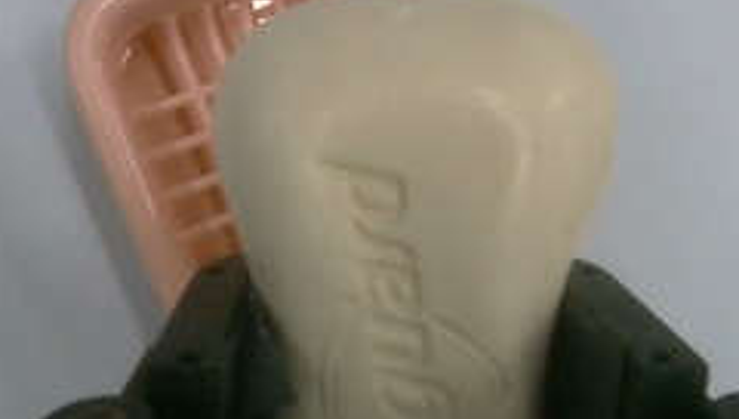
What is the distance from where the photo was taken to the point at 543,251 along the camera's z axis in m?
0.08

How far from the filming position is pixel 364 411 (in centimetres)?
8.0

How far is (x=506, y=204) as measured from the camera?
77 mm

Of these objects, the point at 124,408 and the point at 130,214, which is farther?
the point at 130,214

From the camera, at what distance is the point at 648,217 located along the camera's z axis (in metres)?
0.22

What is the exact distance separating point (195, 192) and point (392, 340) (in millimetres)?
87

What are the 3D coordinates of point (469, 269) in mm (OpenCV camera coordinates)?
(12, 7, 79)

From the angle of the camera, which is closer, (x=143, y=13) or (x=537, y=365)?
(x=537, y=365)

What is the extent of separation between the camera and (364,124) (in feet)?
0.25

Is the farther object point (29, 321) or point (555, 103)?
point (29, 321)

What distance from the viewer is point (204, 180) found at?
155mm

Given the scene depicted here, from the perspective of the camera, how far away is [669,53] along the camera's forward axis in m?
0.22

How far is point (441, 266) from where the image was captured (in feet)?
0.26

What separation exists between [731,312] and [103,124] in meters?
0.21

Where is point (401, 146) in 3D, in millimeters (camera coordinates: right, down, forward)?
(4, -7, 77)

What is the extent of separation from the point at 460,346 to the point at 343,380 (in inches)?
0.58

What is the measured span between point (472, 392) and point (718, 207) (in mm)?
182
